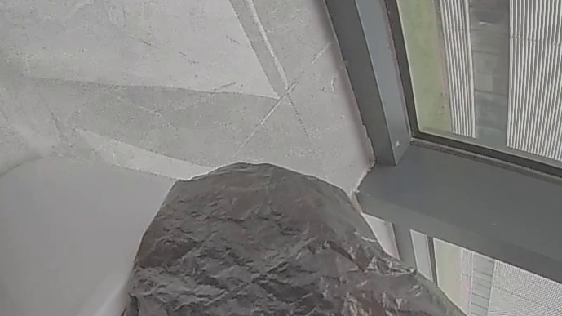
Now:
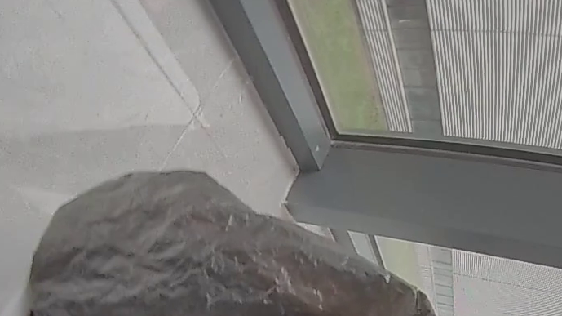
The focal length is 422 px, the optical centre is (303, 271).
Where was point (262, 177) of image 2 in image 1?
[339, 163]
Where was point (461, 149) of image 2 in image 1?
[534, 166]
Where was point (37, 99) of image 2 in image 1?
[139, 51]
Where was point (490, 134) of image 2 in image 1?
out of view
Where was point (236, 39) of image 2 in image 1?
[333, 22]
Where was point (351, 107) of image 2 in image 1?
[423, 103]
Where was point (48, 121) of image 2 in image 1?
[146, 75]
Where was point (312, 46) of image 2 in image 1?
[405, 40]
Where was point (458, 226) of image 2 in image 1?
[520, 244]
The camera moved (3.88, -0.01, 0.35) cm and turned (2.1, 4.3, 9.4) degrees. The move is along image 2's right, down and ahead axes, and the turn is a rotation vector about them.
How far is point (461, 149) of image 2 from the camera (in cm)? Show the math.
Same point in image 1: (534, 166)
Lens distortion: too large to triangulate
Estimated depth ≈ 66.5 cm
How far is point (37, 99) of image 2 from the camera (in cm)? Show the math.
Same point in image 1: (139, 51)
Lens distortion: too large to triangulate
Estimated depth ≈ 32.7 cm
